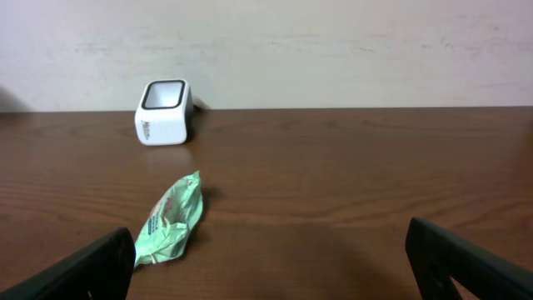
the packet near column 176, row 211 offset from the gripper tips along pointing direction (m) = 0.16
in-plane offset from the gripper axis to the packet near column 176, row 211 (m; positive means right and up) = (-0.09, -0.11)
